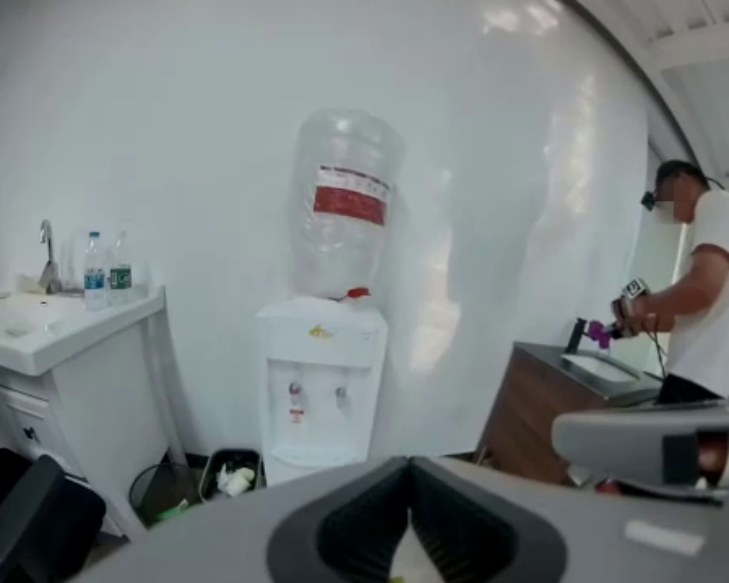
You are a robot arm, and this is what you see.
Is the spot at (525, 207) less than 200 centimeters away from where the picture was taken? Yes
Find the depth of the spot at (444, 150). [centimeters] 75.6
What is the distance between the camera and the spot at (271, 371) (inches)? 21.0
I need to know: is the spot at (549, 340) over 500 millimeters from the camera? Yes
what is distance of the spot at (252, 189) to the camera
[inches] 27.7
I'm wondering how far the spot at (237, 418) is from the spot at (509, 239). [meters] 1.228
